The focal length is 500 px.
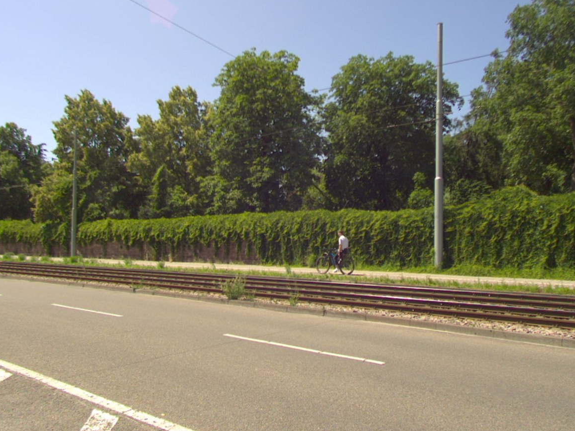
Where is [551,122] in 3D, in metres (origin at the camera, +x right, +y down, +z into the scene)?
(13.03, -4.47, 25.05)

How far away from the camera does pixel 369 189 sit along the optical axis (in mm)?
33142

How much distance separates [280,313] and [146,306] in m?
3.38

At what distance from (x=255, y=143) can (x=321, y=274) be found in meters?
13.2

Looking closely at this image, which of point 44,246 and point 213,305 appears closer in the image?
point 213,305

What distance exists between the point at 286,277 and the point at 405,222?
6159mm

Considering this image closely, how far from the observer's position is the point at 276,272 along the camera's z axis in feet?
78.2

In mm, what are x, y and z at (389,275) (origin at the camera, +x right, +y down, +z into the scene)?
(4211, 2444, 20702)

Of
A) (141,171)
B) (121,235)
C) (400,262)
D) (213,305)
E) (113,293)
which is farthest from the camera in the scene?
(141,171)

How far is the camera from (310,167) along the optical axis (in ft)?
110

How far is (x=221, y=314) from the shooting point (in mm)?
10724

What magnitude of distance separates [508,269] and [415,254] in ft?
13.0

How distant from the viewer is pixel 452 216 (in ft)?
69.8

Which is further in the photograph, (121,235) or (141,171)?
(141,171)

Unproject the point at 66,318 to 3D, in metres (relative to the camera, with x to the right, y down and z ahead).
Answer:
(-4.31, 1.96, 9.54)

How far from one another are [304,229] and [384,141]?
8407mm

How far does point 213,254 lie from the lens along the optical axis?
30.9 metres

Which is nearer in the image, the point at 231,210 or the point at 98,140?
the point at 231,210

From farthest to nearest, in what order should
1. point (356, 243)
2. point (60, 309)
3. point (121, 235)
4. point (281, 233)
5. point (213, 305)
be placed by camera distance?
point (121, 235), point (281, 233), point (356, 243), point (213, 305), point (60, 309)

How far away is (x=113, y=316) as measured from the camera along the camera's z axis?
10037mm

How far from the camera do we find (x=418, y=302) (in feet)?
40.8

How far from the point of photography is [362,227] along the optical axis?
2389 cm

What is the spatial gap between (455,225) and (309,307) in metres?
11.8
